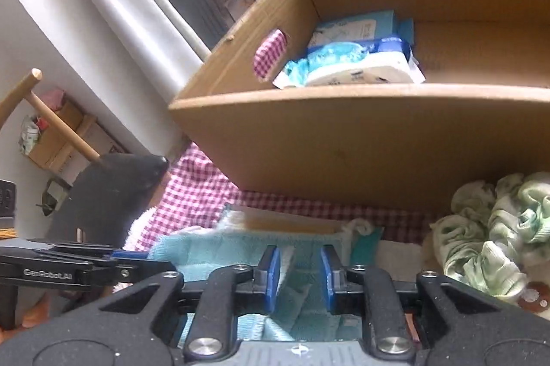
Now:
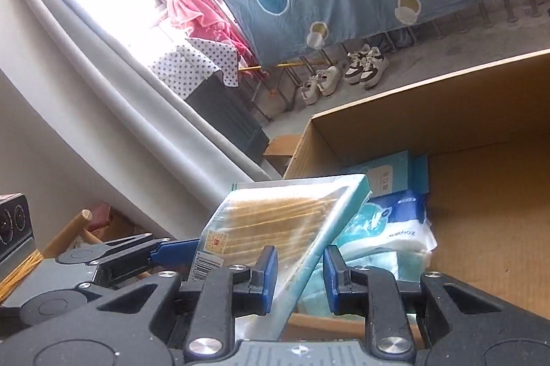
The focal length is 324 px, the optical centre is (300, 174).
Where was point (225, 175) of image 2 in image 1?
[186, 65]
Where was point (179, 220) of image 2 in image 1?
[132, 108]
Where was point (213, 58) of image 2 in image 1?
out of view
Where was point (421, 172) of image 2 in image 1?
[406, 31]
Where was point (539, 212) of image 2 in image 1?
[533, 80]
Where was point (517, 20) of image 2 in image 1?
out of view
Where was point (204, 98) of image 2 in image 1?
out of view
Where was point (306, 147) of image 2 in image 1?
out of view
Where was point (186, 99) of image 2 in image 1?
out of view
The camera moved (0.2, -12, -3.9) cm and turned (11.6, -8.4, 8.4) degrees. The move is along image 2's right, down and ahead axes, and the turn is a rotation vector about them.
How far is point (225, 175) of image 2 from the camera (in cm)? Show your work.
Same point in image 1: (186, 65)
Lens distortion: too large to triangulate
Estimated depth ≈ 124.4 cm
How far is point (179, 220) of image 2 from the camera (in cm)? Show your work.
Same point in image 1: (132, 108)
Lens distortion: too large to triangulate
Estimated depth ≈ 120.9 cm
